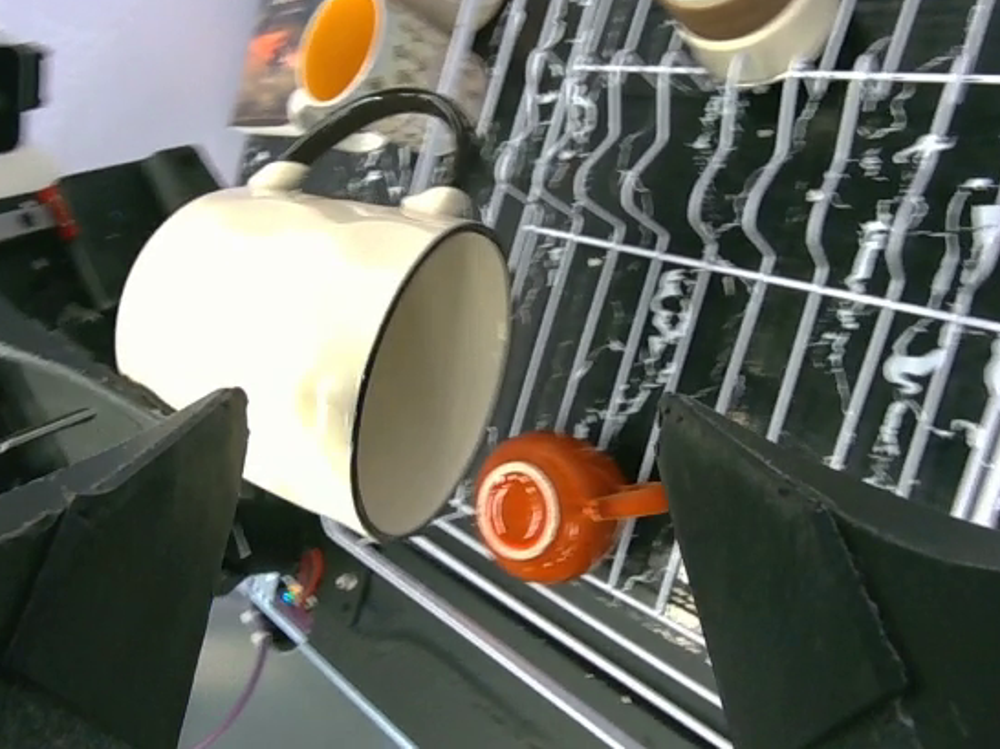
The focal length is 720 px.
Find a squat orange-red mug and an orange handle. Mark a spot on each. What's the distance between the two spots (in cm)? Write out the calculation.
Squat orange-red mug: at (552, 493), depth ≈ 36.7 cm
Orange handle: at (641, 500), depth ≈ 36.3 cm
Offset across the image ≈ 4.5 cm
Depth offset = 36.7 - 36.3 = 0.4 cm
Straight-line distance = sqrt(offset across the image^2 + depth offset^2) = sqrt(4.5^2 + 0.4^2) = 4.5 cm
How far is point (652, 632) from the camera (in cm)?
40.4
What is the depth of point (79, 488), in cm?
9.2
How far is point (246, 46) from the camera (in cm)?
78.3
